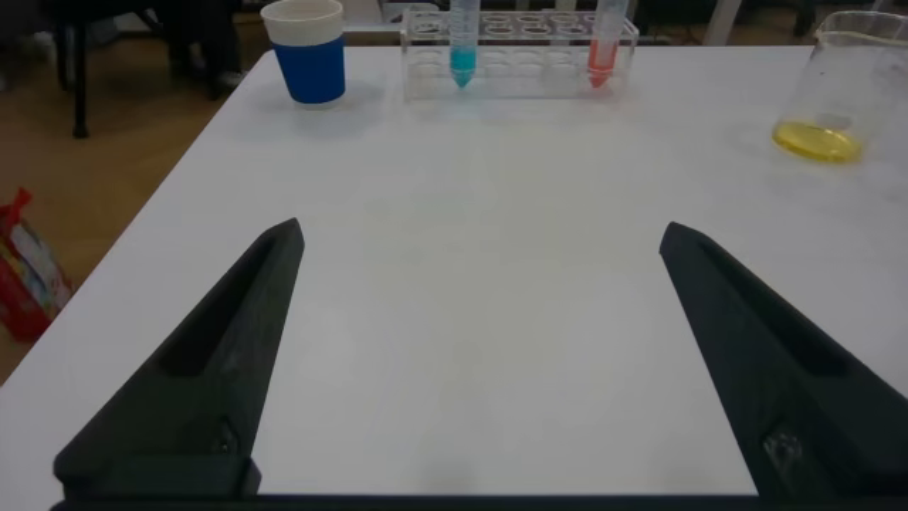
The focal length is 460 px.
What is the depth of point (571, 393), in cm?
24.6
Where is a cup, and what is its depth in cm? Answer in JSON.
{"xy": [304, 22], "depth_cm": 41.4}
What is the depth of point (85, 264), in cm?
132.4
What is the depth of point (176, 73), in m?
2.347
